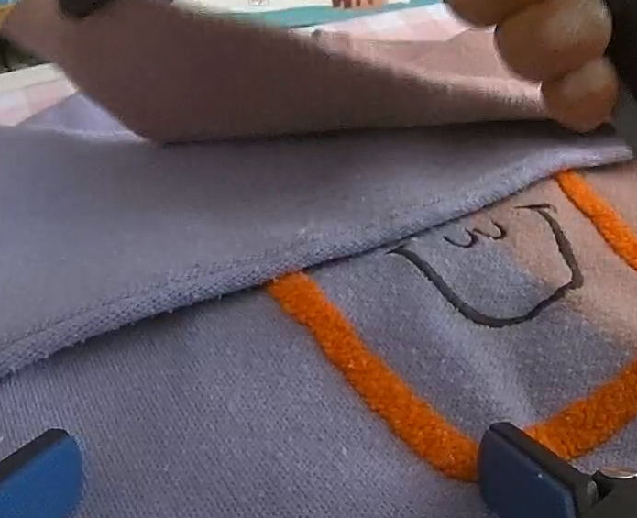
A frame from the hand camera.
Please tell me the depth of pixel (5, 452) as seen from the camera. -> 15.3 cm.
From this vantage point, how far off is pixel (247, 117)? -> 25.2 cm.
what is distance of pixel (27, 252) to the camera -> 20.6 cm.
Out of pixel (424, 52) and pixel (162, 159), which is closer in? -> Pixel (162, 159).
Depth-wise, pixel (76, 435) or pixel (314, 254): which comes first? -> Pixel (76, 435).
